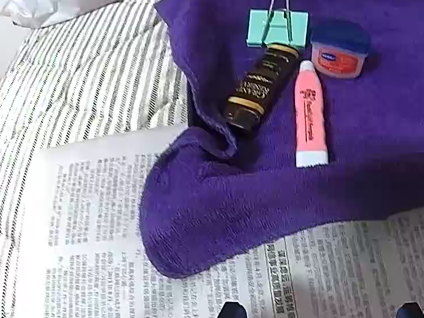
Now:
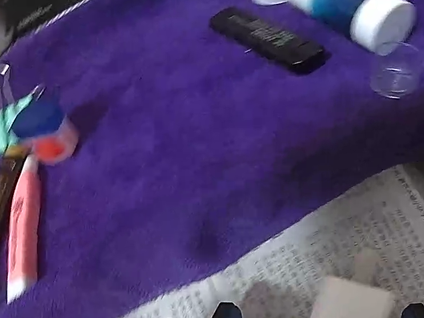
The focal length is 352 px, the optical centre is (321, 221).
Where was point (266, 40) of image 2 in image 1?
out of view
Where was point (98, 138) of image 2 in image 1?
[377, 77]
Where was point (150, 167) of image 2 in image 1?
out of view
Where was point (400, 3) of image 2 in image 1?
out of view
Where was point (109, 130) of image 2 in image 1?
[387, 75]
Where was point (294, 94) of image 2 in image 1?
out of view
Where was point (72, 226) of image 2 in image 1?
[364, 132]
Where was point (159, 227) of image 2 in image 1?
out of view
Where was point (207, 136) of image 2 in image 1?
out of view
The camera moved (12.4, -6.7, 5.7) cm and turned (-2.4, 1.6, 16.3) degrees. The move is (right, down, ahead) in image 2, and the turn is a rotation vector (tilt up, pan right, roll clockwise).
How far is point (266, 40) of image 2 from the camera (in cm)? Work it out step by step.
Same point in image 1: out of view, so can't triangulate
Estimated depth ~ 17.2 cm
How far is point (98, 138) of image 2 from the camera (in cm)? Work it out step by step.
Same point in image 1: (377, 77)
Lens distortion: too large to triangulate
Estimated depth ~ 16.0 cm
